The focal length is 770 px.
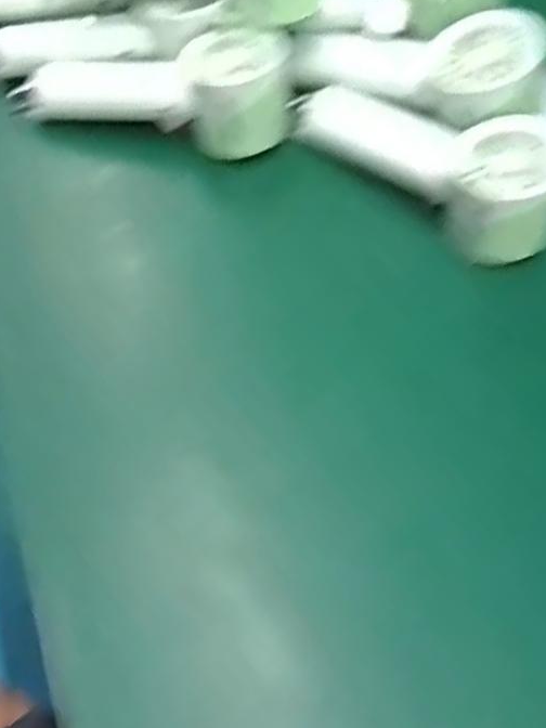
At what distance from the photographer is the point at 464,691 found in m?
0.512

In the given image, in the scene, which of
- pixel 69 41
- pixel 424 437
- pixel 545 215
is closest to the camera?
pixel 545 215

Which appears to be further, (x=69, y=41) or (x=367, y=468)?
(x=367, y=468)

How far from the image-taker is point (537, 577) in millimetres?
536

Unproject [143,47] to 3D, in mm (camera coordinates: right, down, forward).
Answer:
(-92, -224, 530)

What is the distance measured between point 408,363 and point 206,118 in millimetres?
237

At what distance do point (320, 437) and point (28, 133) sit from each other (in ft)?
1.023

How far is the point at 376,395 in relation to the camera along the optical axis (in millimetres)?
599

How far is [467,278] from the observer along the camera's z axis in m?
0.586

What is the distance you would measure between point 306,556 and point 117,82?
0.366 metres

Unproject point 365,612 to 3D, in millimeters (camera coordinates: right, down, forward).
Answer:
(63, 173, 558)

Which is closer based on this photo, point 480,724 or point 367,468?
point 480,724

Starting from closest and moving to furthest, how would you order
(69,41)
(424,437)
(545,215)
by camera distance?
(545,215)
(69,41)
(424,437)

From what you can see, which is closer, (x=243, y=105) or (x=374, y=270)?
(x=243, y=105)

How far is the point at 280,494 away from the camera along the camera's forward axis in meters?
0.598

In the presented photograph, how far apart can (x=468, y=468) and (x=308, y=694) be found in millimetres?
193

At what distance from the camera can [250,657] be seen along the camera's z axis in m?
0.559

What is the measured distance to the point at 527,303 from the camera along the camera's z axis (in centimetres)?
57.9

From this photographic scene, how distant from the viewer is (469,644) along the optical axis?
1.737 ft

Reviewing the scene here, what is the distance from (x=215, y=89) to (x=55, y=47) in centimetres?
14.2

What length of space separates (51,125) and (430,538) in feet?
1.311

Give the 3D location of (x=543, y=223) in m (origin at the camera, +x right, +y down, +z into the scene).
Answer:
(0.156, -0.083, 0.467)

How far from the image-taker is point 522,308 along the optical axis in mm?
580
